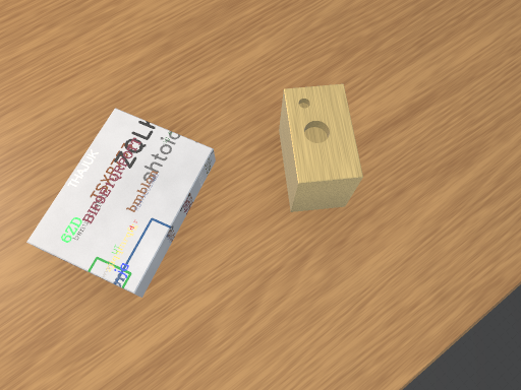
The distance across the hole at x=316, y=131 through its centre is 18 millimeters.
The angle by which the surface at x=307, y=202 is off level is 90°.
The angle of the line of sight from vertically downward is 21°.
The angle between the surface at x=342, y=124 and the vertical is 90°.
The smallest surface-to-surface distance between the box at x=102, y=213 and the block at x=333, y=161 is 57 millimeters.
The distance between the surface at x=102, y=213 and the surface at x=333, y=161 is 176 millimeters.
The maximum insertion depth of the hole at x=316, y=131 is 9 millimeters.
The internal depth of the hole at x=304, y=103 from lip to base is 6 millimeters.
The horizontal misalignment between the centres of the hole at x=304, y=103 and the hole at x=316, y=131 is 25 millimeters.
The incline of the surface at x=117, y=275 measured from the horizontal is 0°.
